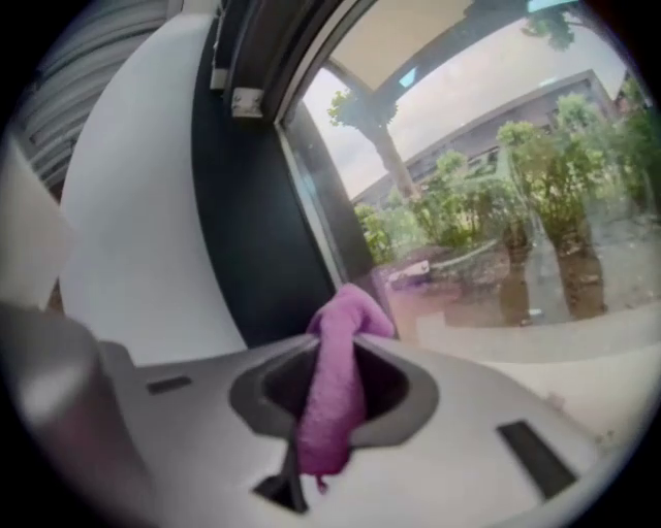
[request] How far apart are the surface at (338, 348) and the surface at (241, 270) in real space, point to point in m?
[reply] approx. 0.132 metres
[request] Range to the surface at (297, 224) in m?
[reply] approx. 0.181 metres
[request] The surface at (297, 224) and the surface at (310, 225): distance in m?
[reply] approx. 0.015 metres
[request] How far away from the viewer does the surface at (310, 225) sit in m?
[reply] approx. 0.187 metres
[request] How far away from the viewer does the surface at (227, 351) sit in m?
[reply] approx. 0.158 metres
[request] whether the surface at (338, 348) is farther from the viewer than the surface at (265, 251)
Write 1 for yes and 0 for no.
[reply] 0
